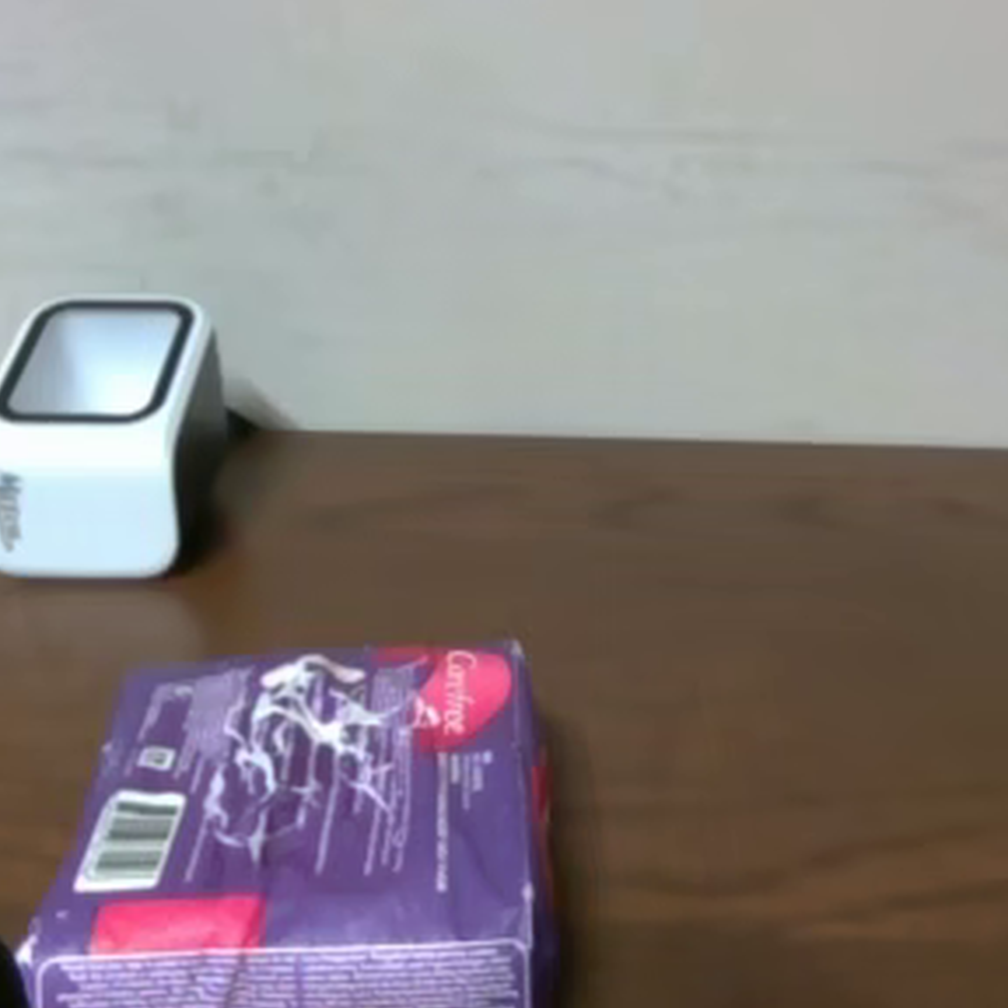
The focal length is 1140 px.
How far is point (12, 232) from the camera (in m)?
0.559
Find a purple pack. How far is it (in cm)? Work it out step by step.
Location: (288, 950)
Opposite edges: (55, 888), (548, 872)
Span in the image = √((548 − 55)² + (888 − 872)²) = 493 px
True span ≈ 11.0 cm
Distance from the camera = focal length × true span / span in the image = 1140 × 11.0 / 493 = 25.4 cm
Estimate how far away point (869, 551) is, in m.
0.502
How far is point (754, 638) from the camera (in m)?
0.443
